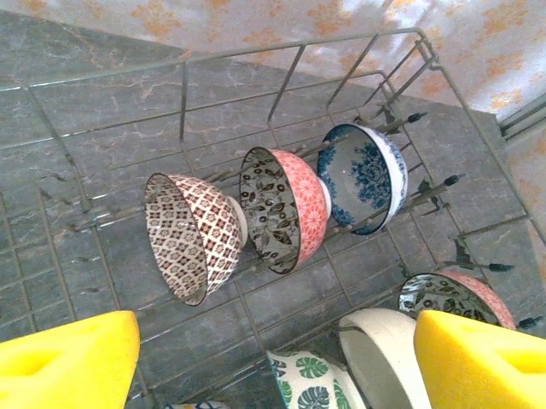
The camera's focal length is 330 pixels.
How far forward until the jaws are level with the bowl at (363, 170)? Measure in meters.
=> 0.297 m ahead.
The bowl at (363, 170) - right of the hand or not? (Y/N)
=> Y.
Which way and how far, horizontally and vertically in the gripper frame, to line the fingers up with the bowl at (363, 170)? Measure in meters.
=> It's 0.100 m right and 0.065 m down in the gripper's frame.
